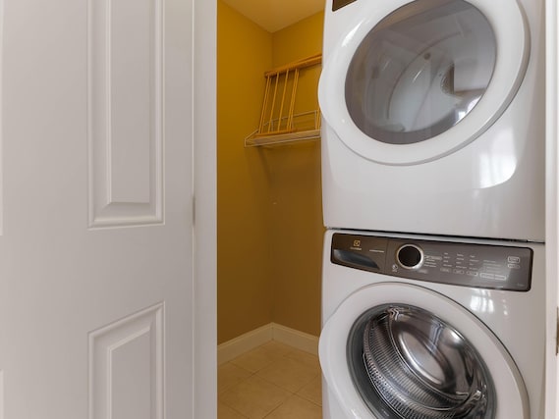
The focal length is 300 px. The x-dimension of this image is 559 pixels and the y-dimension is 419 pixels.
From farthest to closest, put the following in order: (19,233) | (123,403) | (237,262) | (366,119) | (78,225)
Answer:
(237,262) > (366,119) > (123,403) > (78,225) > (19,233)

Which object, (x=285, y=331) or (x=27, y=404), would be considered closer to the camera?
(x=27, y=404)

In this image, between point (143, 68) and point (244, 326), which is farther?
point (244, 326)

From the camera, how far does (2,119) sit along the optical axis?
409mm

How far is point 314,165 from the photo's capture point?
2126 mm

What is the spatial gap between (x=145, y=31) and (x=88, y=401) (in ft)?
2.52

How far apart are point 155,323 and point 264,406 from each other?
47.6 inches

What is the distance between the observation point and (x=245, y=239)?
2.18m

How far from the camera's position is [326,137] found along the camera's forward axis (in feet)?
3.06

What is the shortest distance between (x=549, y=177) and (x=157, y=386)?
0.86 meters

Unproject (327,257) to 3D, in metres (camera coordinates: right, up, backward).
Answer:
(0.15, -0.15, -0.94)

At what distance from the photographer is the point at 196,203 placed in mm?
838

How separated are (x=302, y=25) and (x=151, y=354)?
229 centimetres

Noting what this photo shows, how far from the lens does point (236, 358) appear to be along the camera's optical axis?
2079 millimetres

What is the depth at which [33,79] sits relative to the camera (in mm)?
443

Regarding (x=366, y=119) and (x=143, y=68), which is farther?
(x=366, y=119)

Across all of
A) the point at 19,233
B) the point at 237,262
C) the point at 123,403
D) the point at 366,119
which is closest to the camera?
the point at 19,233

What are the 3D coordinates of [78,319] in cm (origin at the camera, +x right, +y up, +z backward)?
(-36, -20, -51)

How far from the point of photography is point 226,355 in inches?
80.0

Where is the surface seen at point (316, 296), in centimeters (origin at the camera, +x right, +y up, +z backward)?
(26, -62, -212)

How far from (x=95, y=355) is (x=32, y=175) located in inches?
13.9

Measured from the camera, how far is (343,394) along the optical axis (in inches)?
33.1

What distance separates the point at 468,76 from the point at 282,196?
165cm
